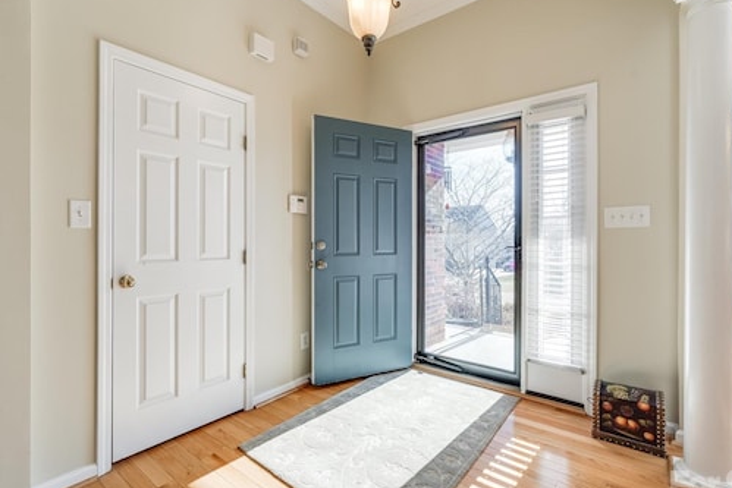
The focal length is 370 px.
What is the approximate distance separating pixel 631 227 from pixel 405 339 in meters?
1.84

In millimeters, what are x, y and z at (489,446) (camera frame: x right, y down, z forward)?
(675, 1121, 2065)

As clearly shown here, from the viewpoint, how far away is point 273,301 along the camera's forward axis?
8.75ft

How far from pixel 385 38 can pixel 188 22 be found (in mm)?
1909

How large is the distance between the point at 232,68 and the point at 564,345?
2904 mm

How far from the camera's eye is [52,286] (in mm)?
1612

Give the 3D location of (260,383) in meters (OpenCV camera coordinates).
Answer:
(-0.75, 0.98, 2.56)

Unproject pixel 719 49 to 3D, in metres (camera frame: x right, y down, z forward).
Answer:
(1.57, -0.87, 1.70)

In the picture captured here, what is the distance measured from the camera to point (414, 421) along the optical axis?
231cm

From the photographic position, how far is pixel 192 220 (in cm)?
214

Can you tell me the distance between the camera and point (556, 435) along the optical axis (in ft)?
7.14

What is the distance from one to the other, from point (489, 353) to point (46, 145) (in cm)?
324

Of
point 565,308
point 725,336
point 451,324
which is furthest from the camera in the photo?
point 451,324

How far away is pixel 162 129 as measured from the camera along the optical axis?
6.53 feet

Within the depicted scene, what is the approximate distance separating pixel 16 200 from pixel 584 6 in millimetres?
3357

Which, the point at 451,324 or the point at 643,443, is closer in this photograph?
the point at 643,443

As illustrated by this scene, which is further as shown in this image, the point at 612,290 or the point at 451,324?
the point at 451,324

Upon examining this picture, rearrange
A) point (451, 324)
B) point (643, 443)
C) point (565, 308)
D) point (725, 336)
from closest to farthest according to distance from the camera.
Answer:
point (725, 336) < point (643, 443) < point (565, 308) < point (451, 324)

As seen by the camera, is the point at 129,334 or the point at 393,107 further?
the point at 393,107

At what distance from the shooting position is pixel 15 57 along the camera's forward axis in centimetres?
144

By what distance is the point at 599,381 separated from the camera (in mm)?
2280

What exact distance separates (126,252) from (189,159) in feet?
2.09

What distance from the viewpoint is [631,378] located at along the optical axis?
91.5 inches
